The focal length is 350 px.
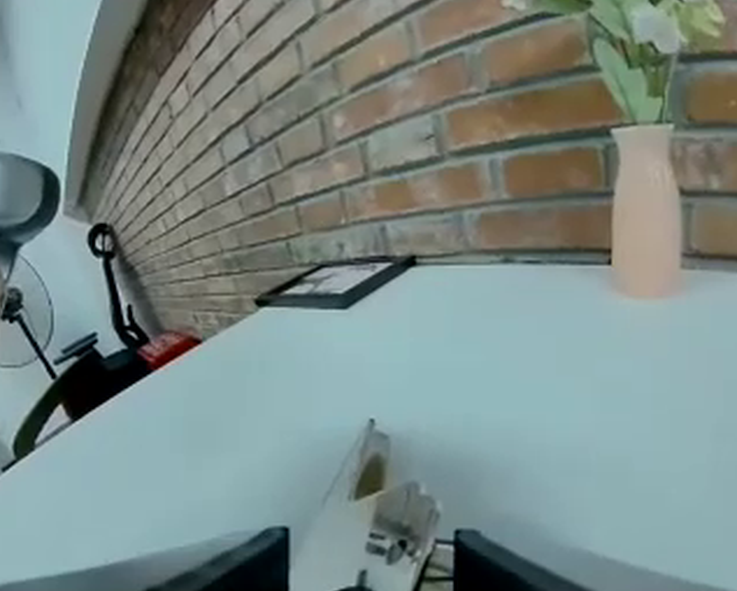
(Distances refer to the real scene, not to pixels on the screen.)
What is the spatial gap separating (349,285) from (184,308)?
1099mm

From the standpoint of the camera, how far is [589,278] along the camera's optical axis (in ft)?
0.984

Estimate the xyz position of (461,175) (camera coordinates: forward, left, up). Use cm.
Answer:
(39.5, -10.6, 13.9)

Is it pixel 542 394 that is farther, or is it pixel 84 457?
pixel 84 457

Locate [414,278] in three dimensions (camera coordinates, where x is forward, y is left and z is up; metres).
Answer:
(0.437, -0.058, 0.022)

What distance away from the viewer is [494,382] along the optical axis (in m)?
0.206

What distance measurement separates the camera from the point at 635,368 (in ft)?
0.572

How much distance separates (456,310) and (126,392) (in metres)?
0.386

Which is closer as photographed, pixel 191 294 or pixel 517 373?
pixel 517 373

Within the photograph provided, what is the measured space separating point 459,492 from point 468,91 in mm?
376

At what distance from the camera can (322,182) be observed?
54.4 centimetres

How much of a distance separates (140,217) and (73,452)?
1205 mm

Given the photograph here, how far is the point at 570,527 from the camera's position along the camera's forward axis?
0.347 ft

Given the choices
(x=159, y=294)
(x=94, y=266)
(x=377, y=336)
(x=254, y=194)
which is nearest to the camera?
(x=377, y=336)

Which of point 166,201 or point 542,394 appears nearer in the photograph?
point 542,394

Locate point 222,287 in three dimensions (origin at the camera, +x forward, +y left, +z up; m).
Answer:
(0.967, 0.417, 0.030)

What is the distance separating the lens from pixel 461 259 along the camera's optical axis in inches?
17.26

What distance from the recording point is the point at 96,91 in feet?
2.759

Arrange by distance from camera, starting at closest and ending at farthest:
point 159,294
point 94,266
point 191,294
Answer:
point 191,294
point 159,294
point 94,266

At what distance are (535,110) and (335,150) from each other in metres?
0.281

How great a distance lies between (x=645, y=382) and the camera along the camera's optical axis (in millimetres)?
161

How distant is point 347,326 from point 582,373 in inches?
8.81

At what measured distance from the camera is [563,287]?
0.977 ft
